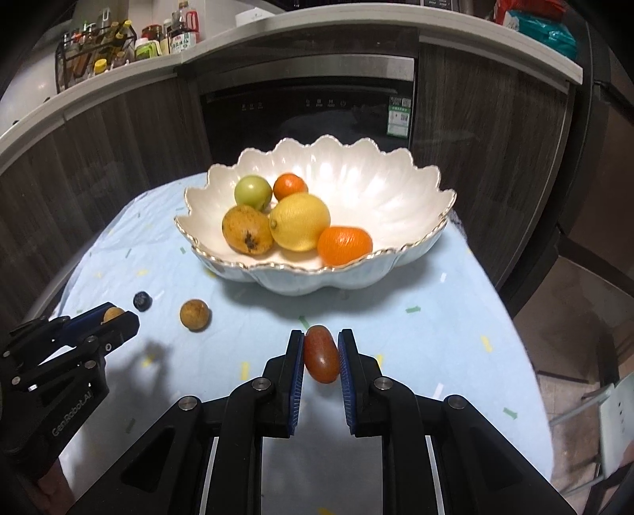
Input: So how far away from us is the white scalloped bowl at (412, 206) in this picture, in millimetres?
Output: 257 millimetres.
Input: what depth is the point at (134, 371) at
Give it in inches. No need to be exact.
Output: 6 inches.
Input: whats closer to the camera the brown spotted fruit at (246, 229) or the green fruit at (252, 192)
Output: The brown spotted fruit.
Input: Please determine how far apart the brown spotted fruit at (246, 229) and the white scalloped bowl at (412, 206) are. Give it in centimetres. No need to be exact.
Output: 18 centimetres.
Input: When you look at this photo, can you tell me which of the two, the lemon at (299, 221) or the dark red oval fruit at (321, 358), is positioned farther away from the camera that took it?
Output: The lemon.
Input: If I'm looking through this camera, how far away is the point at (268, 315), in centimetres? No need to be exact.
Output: 20 centimetres.
